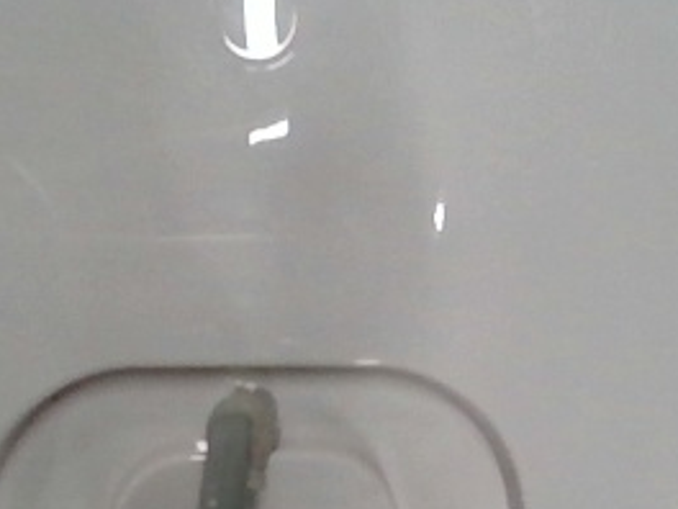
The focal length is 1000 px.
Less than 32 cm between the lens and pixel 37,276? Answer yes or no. yes
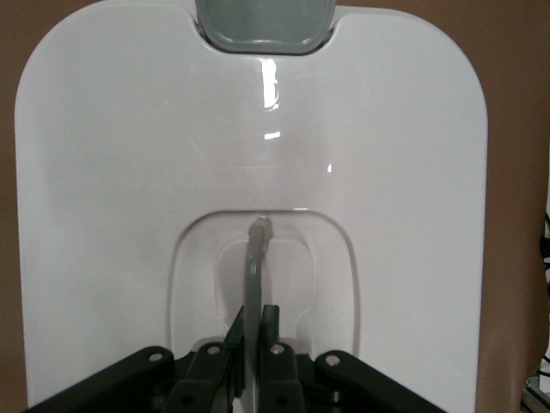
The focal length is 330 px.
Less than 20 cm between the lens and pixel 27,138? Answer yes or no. yes
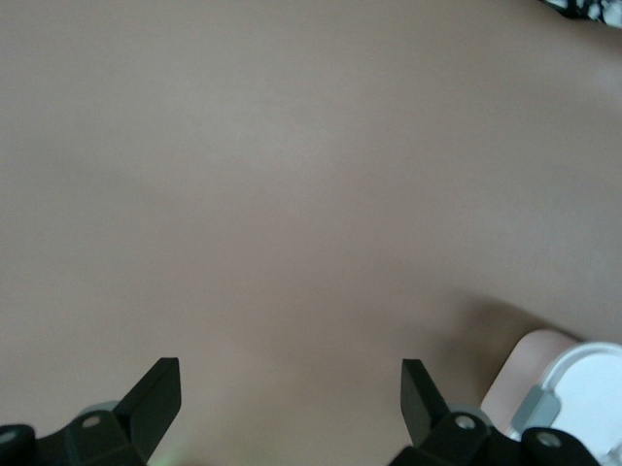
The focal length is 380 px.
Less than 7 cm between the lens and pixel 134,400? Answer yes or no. no
